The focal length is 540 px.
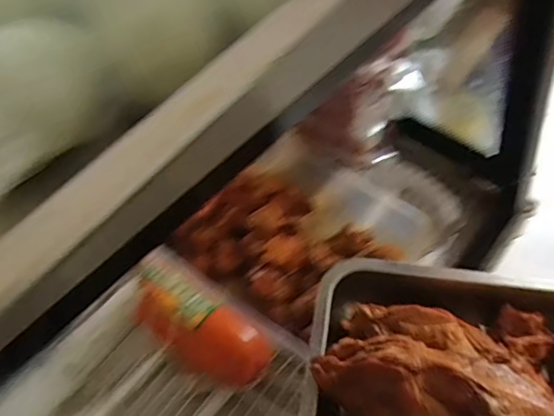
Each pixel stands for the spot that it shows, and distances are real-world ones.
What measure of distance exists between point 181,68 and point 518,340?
38.4cm

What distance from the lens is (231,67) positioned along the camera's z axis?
0.519ft

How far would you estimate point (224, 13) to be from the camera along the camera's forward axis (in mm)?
191

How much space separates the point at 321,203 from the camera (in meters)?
0.747

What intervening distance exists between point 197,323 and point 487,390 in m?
0.340

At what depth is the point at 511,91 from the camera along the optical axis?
693 millimetres

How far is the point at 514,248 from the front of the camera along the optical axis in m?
1.922

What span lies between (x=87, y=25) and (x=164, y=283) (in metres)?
0.467

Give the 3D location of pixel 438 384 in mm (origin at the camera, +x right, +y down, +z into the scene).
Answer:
(111, 120, 364)

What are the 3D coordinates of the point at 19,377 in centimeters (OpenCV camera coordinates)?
(-29.3, 19.3, 62.5)

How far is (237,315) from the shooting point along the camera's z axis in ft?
2.002

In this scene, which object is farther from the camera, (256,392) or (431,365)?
(256,392)

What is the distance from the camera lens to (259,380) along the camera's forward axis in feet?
1.961

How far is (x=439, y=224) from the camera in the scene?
0.752m

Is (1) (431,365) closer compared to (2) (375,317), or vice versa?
(1) (431,365)

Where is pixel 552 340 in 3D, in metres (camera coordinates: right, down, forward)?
(0.236, 0.113, 0.453)

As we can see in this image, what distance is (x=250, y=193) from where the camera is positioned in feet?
2.342

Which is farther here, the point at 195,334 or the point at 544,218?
the point at 544,218

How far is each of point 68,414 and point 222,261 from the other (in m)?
0.241

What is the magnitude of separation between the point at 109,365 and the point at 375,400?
1.183 ft

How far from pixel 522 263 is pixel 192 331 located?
5.428 ft

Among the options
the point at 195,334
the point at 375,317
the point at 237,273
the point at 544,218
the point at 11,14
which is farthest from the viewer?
the point at 544,218

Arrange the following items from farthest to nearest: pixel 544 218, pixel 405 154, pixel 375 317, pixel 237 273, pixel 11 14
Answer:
pixel 544 218, pixel 405 154, pixel 237 273, pixel 375 317, pixel 11 14
